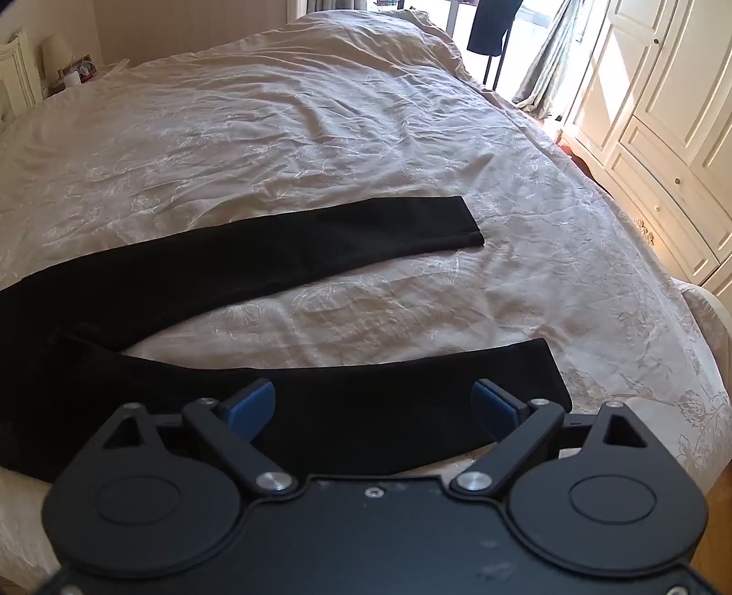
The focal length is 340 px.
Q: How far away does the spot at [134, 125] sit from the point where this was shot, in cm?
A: It's about 59.9 cm away.
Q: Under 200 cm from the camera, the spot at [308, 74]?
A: Yes.
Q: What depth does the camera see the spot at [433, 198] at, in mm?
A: Approximately 471 mm.
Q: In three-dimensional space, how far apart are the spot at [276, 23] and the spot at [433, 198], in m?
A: Around 1.906 m.
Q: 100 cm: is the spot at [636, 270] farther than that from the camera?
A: No.
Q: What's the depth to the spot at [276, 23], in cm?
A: Roughly 143.0 cm from the viewpoint.
